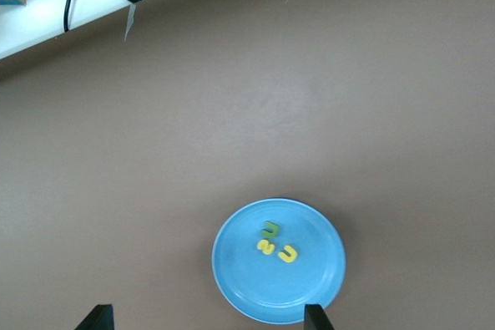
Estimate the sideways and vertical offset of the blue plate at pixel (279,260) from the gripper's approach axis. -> Move 85 mm right and 77 mm down.
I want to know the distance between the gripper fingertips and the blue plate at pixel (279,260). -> About 352 mm straight-line.
